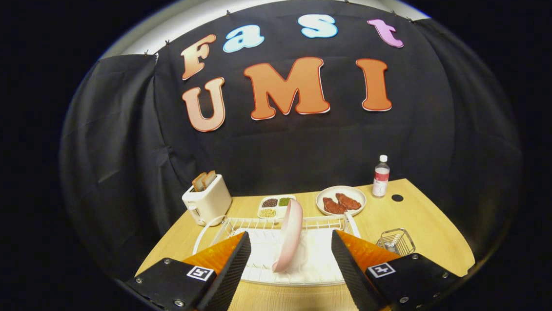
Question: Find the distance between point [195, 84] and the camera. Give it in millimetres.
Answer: 706 mm.

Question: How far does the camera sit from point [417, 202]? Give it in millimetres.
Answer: 418 mm.

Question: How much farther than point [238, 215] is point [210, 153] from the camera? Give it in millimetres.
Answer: 245 mm.

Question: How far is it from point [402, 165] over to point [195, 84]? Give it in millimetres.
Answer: 1199 mm.

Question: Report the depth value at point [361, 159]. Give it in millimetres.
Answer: 685 mm.

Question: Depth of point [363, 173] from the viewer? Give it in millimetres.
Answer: 704 mm.

